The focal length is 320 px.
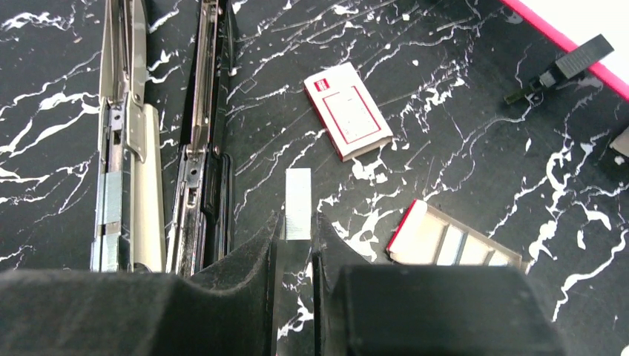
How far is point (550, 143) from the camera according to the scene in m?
0.224

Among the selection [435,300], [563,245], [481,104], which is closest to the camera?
[435,300]

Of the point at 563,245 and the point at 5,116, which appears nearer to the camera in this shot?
the point at 563,245

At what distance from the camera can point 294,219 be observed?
0.151 metres

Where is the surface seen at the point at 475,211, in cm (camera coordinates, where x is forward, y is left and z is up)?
(21.0, -10.5, -1.9)

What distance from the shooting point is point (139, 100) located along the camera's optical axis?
227 millimetres

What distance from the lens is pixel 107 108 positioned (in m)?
0.220

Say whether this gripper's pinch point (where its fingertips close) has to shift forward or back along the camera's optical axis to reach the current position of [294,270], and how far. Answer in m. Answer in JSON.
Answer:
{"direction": "forward", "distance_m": 0.053}

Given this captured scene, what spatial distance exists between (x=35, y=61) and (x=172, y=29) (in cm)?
11.9

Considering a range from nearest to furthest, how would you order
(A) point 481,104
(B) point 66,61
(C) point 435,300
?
(C) point 435,300, (A) point 481,104, (B) point 66,61

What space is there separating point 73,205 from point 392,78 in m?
0.251

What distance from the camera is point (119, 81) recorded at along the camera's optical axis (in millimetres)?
229

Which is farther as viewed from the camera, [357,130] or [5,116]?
[5,116]

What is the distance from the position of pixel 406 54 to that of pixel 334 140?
102 mm

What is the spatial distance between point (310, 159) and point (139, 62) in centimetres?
15.5

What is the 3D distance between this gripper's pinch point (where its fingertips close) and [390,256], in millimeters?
75

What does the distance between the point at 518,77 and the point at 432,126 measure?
8.3 centimetres

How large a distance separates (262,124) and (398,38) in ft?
0.437

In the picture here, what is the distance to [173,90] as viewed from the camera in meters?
0.255

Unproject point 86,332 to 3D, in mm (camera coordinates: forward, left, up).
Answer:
(30, 22, -14)

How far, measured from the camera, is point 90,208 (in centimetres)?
22.3

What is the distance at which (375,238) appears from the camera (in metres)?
0.206

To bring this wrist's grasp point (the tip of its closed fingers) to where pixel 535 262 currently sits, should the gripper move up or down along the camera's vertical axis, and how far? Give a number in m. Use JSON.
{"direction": "down", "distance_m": 0.033}

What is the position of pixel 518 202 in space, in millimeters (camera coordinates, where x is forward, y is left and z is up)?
(211, -134, -14)

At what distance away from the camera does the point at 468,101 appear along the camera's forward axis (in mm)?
239

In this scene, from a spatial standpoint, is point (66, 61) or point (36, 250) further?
point (66, 61)

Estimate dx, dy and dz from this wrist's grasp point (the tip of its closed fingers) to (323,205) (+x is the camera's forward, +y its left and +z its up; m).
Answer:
(0.067, -0.014, 0.002)
